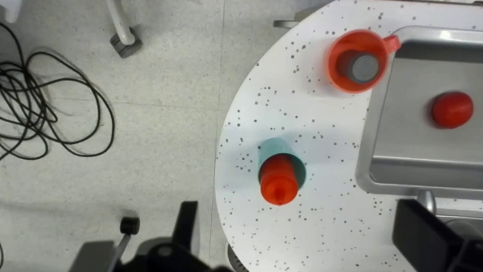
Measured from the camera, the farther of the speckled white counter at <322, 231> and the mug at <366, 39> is the speckled white counter.
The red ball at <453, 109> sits 43cm from the camera.
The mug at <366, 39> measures 6cm across.
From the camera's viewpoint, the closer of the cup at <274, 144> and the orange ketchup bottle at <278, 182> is the orange ketchup bottle.
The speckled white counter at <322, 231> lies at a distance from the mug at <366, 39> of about 23cm.
